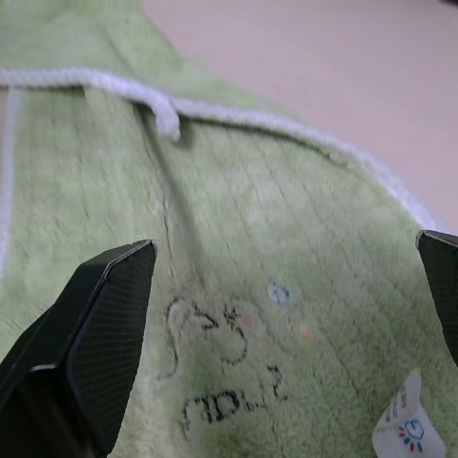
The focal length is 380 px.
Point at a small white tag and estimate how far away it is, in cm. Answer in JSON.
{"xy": [404, 433], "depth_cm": 12.2}
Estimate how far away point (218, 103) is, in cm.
24.3
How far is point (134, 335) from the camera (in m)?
0.08
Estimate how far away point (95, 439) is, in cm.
6.4
